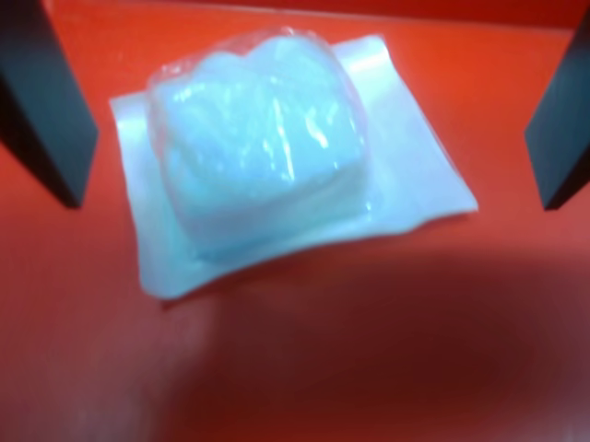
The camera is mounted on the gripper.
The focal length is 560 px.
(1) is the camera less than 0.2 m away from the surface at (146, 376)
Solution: Yes.
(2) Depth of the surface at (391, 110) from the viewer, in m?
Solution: 0.163 m from the camera.
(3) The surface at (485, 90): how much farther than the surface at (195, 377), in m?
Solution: The gap is 0.044 m.
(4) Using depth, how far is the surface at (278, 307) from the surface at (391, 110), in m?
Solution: About 0.068 m apart.
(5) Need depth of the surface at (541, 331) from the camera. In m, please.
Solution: The camera is 0.126 m from the surface at (541, 331).
